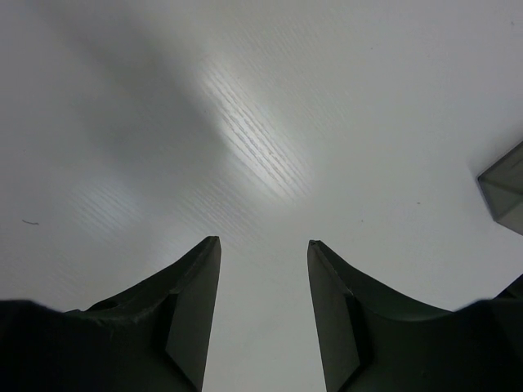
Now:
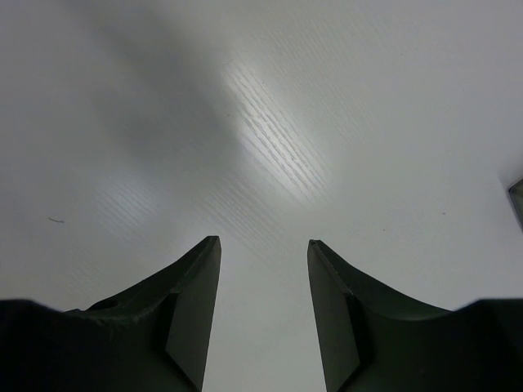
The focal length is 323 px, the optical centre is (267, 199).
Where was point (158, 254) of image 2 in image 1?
[139, 253]
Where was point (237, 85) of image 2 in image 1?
[212, 81]
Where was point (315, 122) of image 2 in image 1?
[291, 117]
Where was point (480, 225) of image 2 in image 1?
[455, 214]
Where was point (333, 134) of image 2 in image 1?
[309, 128]
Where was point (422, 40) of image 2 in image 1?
[391, 35]
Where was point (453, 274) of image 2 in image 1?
[431, 262]
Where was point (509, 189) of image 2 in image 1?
[478, 178]
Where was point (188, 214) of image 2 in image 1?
[168, 212]
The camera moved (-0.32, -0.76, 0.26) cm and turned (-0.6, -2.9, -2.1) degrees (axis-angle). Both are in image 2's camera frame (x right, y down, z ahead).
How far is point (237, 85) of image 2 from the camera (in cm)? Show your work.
In image 1: (212, 81)
Lens distortion: small
With the camera's turn undone = (212, 81) rotated by (0.6, 2.9, 2.1) degrees = (233, 76)
Parallax in y = 76 - 85 = -9 px, too small to triangulate
Depth by eye ≈ 23.9 cm
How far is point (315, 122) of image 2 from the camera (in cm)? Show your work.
In image 1: (291, 117)
Lens distortion: small
With the camera's turn undone = (291, 117) rotated by (0.6, 2.9, 2.1) degrees = (311, 114)
Parallax in y = 114 - 122 = -8 px, too small to triangulate
Depth by eye ≈ 26.0 cm
